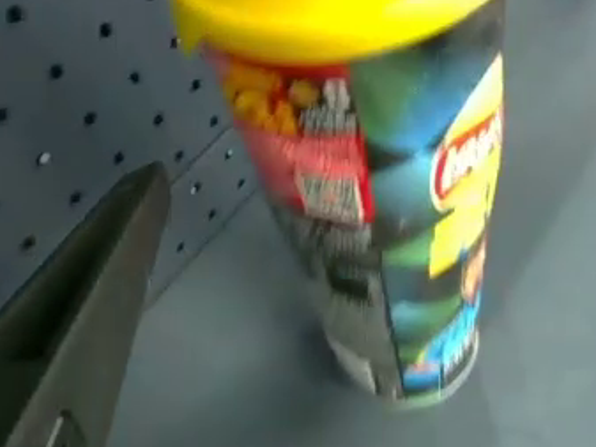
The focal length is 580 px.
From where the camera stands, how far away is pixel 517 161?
31.4 cm

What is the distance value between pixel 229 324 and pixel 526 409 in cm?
14.9

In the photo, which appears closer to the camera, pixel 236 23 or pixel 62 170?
pixel 236 23

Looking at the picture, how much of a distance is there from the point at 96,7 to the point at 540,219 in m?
0.230

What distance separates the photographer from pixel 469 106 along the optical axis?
0.117 meters

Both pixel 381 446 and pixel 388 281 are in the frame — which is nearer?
pixel 388 281

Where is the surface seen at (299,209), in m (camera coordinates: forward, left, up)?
(0.148, -0.001, 0.003)

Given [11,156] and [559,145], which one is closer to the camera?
[11,156]

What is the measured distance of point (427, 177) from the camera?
0.128 m

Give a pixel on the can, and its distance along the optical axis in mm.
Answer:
(405, 290), 167 mm

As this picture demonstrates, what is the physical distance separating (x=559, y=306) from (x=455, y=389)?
0.064 m

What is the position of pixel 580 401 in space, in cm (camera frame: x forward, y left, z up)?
(23.2, -12.0, -7.6)

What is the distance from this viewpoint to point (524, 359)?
0.249 m

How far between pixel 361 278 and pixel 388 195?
4.0cm

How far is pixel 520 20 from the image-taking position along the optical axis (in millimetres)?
385

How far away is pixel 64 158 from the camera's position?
25.5 centimetres

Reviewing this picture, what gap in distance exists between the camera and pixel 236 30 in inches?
4.00

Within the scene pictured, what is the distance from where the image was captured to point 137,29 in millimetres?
254
